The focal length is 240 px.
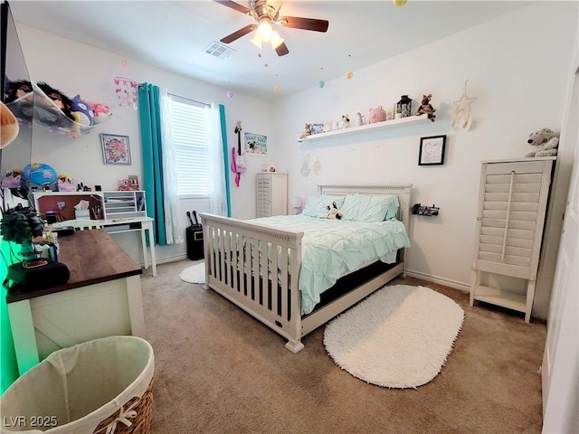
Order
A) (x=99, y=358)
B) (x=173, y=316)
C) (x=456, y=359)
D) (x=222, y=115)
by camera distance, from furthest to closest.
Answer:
(x=222, y=115)
(x=173, y=316)
(x=456, y=359)
(x=99, y=358)

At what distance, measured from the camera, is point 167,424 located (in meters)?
1.17

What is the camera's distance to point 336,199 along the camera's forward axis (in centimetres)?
334

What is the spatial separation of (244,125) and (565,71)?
394 centimetres

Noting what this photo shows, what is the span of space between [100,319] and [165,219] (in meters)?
2.62

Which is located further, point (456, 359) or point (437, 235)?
point (437, 235)

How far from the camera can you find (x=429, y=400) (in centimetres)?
130

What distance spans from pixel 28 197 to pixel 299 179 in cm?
337

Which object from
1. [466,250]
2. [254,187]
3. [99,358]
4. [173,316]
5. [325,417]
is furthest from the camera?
[254,187]

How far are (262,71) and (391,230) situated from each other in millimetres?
2766

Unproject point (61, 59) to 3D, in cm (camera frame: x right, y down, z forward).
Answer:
(-255, -176, 264)

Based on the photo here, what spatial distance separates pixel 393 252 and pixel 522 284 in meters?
1.18

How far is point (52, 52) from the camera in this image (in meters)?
2.59

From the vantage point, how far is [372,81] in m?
3.16

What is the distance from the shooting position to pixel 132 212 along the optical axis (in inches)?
126

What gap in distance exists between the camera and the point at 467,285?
2.62 m

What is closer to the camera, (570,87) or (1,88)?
(1,88)

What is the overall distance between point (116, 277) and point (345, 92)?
3561 mm

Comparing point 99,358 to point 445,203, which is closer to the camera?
point 99,358

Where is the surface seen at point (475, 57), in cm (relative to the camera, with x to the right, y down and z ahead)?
(189, -162, 240)

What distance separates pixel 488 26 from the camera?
2.30 meters

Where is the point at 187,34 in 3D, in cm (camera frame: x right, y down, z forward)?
(-107, -192, 248)

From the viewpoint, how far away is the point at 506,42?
2.22 meters
